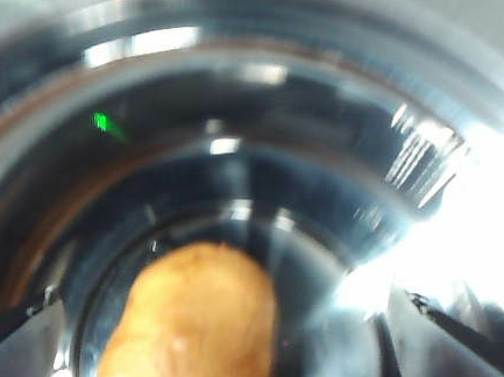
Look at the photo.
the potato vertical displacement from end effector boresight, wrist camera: 3.0 centimetres down
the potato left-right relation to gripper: left
